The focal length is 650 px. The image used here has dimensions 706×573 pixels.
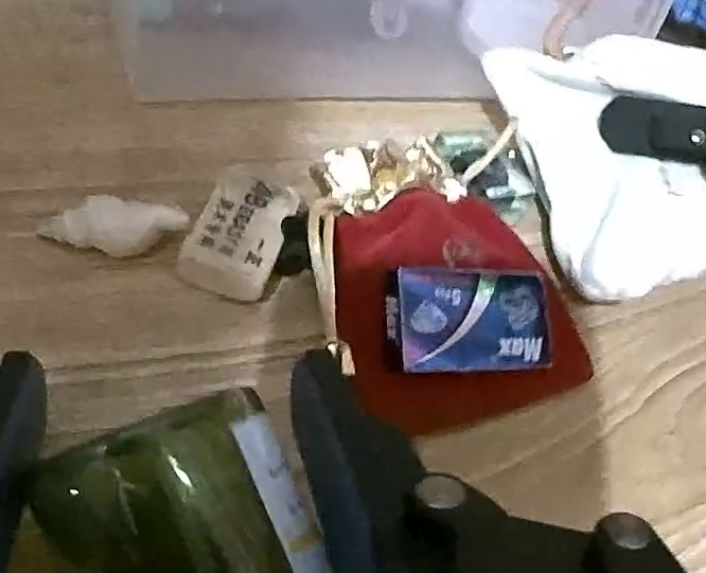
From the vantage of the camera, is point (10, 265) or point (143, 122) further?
point (143, 122)

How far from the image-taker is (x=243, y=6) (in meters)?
0.193

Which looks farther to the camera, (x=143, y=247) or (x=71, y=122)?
(x=71, y=122)

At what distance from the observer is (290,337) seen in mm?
167

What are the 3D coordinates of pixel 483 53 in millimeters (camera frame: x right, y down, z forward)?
(59, -94, 259)

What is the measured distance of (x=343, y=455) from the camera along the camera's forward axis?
0.090m

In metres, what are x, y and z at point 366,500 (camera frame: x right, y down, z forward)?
(0.003, 0.028, 0.083)

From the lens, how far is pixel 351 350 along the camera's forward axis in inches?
6.42

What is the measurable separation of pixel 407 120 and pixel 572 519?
162 millimetres

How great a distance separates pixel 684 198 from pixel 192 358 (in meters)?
0.172

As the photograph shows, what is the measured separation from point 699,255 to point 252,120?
0.169 metres

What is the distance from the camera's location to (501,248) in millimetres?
187

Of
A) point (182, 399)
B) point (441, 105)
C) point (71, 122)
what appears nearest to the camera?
point (182, 399)

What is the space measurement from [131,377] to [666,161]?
0.186 meters

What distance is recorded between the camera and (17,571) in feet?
0.352

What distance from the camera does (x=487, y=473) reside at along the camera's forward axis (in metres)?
0.160

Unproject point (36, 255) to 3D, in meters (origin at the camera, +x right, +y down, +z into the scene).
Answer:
(-0.081, -0.007, 0.155)

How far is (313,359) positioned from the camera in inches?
4.38

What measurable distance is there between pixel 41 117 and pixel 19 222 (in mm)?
49

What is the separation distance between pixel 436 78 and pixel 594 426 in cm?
15.1

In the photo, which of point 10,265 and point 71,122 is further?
point 71,122

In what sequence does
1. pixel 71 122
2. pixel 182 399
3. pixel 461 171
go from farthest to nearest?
pixel 461 171
pixel 71 122
pixel 182 399

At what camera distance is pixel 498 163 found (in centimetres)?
22.6
